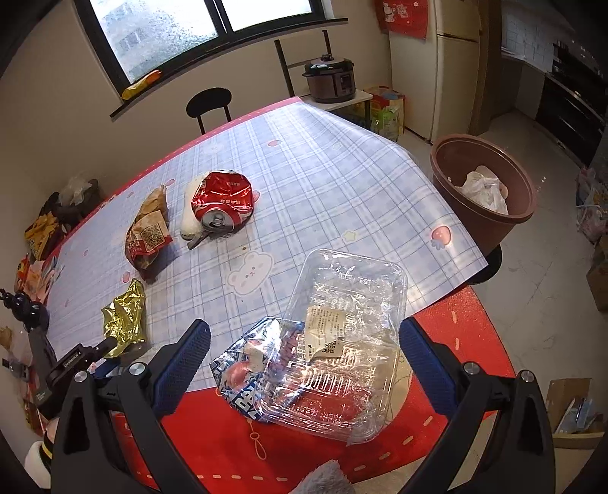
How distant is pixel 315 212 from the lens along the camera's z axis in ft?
1.058

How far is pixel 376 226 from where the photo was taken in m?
0.285

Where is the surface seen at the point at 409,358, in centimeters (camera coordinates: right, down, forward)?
(4.9, 5.0, 9.3)

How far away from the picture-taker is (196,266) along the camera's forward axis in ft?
1.056

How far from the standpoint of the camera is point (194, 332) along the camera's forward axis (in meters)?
0.091

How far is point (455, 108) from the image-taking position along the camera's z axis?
1137 mm

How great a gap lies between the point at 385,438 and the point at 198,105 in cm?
124.2

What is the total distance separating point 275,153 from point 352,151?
15.4cm

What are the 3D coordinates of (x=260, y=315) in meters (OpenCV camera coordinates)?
(-0.050, 0.074, 0.263)

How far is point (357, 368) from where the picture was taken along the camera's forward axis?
0.194 meters

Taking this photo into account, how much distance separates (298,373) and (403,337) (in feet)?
0.408

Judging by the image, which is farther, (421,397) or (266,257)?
(266,257)

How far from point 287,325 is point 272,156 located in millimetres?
324

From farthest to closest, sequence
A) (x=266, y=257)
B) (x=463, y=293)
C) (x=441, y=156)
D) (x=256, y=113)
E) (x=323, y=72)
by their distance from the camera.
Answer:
(x=323, y=72), (x=256, y=113), (x=441, y=156), (x=266, y=257), (x=463, y=293)

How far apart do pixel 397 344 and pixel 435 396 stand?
15.0 centimetres

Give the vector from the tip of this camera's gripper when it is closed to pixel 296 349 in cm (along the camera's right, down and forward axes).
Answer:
(-0.8, 5.5, 7.7)

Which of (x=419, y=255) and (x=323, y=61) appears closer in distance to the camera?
(x=419, y=255)

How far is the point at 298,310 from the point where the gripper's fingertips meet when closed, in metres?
0.128

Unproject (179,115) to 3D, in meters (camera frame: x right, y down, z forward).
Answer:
(-0.719, -0.791, 1.046)

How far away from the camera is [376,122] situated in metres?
1.344

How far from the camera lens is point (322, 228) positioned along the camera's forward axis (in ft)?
1.007

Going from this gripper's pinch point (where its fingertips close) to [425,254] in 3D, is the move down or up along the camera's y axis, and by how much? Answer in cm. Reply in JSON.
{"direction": "up", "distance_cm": 3.4}

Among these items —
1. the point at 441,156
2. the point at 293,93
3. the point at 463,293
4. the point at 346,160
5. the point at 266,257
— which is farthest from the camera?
the point at 293,93

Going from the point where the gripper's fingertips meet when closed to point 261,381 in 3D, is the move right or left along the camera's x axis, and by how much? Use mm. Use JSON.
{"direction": "left", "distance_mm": 41}

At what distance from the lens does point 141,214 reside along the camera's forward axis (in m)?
0.343

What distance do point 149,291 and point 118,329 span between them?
0.087 meters

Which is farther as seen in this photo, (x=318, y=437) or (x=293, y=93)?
(x=293, y=93)
